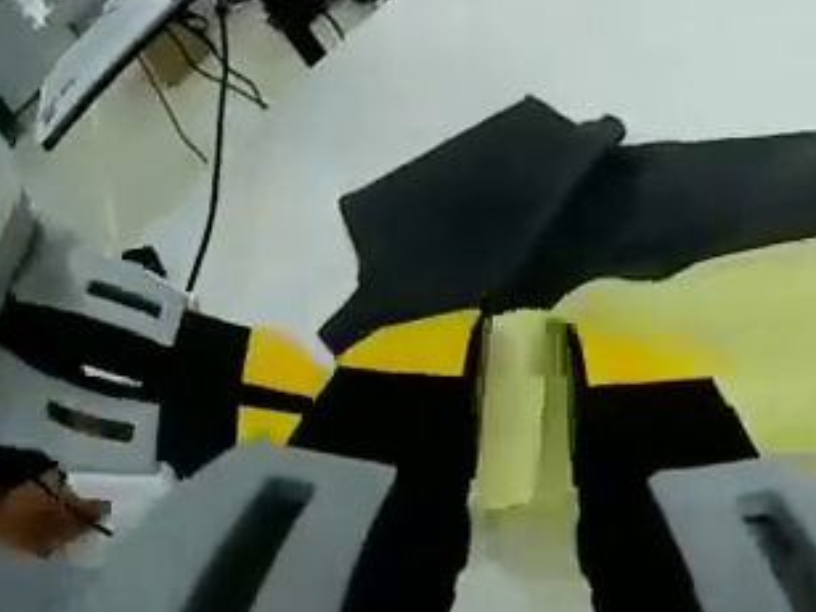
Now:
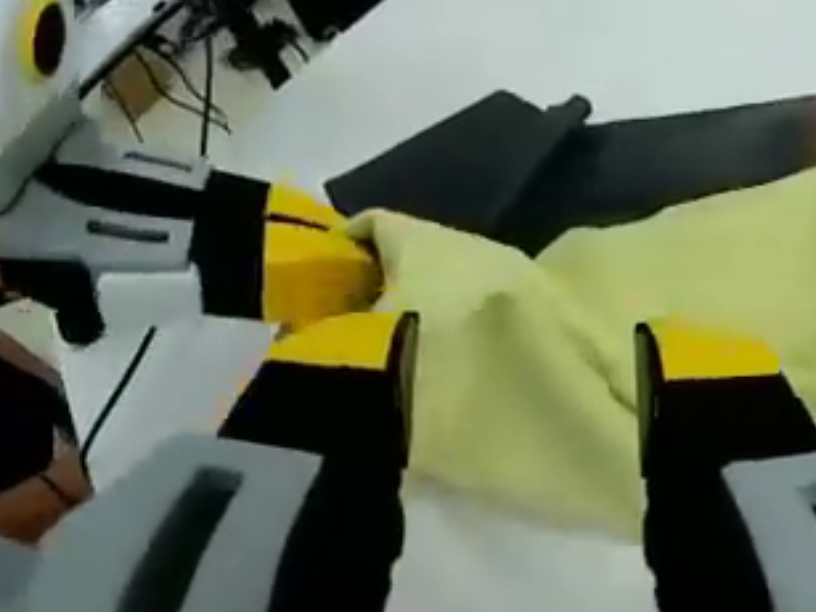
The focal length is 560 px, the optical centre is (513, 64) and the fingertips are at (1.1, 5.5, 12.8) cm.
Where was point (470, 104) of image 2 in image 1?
[500, 110]
